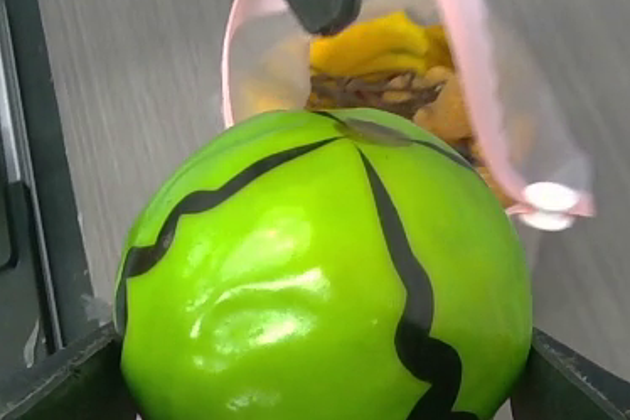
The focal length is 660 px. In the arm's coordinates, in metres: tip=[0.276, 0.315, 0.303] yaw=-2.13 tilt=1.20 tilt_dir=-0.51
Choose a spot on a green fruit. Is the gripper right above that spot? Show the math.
Green fruit: at (324, 296)
Where the gripper would land: (327, 340)
Error right in the picture ≈ 0.008 m
Error up in the picture ≈ -0.005 m, ignoring height (the point only appears above the landing spot because of the viewpoint)
Picture right, in the arm's axes = (cos(yaw), sin(yaw)) = (cos(-2.13), sin(-2.13)) = (-0.531, -0.848)
Picture up, in the arm's axes = (-sin(yaw), cos(yaw)) = (0.848, -0.531)
Move = error right × picture right + error up × picture up = 0.008 × (-0.531, -0.848) + (-0.005) × (0.848, -0.531) = (-0.008, -0.004) m
Target = tip + move = (0.276, 0.315) + (-0.008, -0.004) = (0.268, 0.311) m
Distance to move = √((-0.008)² + (-0.004)²) = 0.009 m
Lined up (within 0.02 m)? 0.009 < 0.02, so yes
